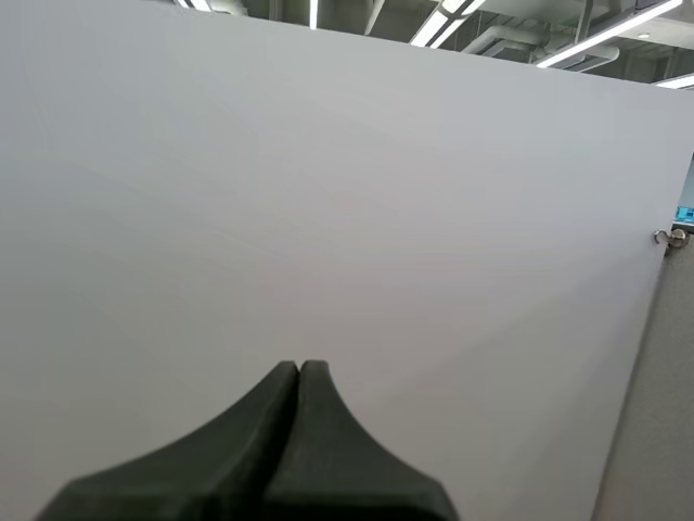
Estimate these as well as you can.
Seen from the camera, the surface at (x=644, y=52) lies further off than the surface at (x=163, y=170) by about 401.7 cm.
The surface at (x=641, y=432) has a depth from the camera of 48.4 cm.
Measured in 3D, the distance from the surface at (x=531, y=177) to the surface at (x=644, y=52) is 540.0 cm.
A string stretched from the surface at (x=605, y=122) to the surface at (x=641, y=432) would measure 35.5 cm.
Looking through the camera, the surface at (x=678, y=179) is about 45.9 cm away.
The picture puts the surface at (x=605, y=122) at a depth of 43.8 cm.
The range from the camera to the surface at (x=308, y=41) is 39.5 cm.
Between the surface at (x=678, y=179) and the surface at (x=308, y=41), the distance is 42.3 cm.
